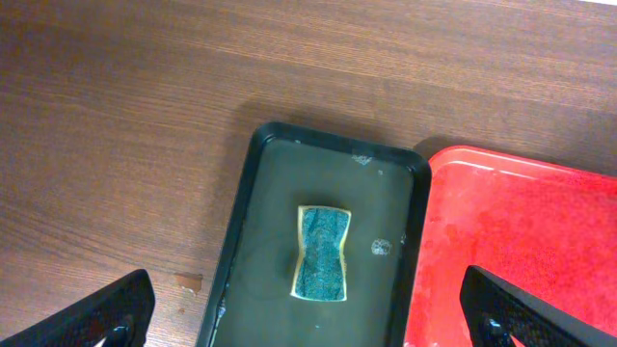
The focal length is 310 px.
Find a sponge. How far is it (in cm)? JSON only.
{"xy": [320, 284], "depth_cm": 30.5}
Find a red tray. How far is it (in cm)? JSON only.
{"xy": [522, 212], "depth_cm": 34.6}
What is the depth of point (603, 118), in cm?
36.8
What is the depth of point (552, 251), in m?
0.338
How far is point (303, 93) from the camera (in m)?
0.379
